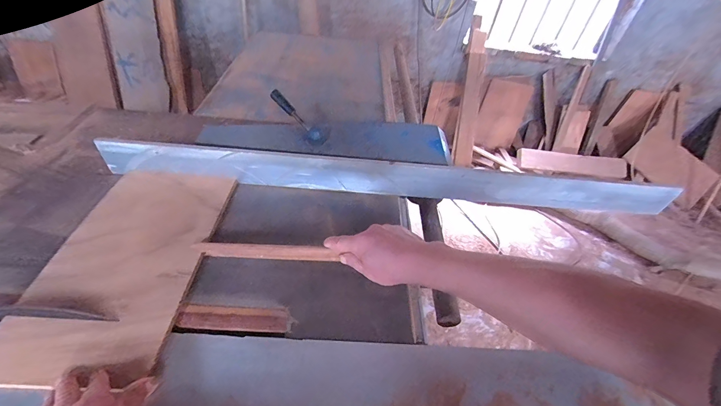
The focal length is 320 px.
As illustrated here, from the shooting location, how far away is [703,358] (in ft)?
0.781

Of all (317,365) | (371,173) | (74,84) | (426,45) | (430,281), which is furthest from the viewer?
(74,84)

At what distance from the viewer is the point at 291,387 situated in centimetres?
40.4

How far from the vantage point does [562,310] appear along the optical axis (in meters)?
0.290

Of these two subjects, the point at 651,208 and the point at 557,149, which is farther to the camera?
the point at 557,149

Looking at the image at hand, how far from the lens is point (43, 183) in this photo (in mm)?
592

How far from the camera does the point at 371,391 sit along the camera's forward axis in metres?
0.406

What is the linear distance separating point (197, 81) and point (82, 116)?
5.058 feet

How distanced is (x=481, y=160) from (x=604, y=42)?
97.6cm

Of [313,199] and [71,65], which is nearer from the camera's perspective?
[313,199]

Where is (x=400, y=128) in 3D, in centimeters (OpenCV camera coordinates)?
(9.5, -17.6, 75.5)

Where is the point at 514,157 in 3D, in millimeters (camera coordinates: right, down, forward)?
(1042, -306, 2155)

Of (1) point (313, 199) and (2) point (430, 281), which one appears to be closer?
(2) point (430, 281)

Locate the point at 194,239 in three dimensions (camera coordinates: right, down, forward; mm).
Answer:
(-275, 60, 529)

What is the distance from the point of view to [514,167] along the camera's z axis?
2.138 meters

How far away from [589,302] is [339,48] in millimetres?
1312

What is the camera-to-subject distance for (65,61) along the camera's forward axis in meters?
2.052

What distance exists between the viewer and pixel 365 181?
644mm

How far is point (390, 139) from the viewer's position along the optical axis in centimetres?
72.9

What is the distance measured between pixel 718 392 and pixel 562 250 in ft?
5.845

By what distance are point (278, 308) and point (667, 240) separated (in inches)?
90.02

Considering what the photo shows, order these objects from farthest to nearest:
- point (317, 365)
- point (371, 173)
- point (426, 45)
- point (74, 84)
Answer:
point (74, 84) → point (426, 45) → point (371, 173) → point (317, 365)

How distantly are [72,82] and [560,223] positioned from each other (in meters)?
3.199
